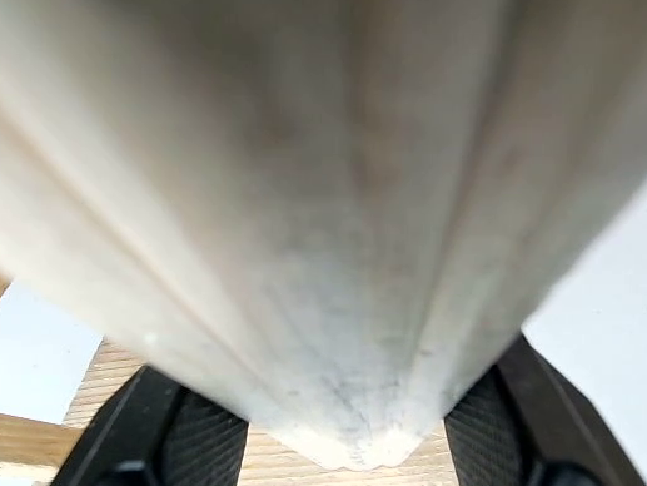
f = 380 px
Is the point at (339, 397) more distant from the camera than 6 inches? no
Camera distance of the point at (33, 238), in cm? roughly 5.1 centimetres
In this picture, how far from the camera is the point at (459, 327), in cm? roughly 5.9 centimetres
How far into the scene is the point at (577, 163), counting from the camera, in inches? roughly 1.8 inches
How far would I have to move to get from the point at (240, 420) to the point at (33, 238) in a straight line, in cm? roughly 4.9 centimetres
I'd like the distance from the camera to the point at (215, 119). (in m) roughly 0.039 metres
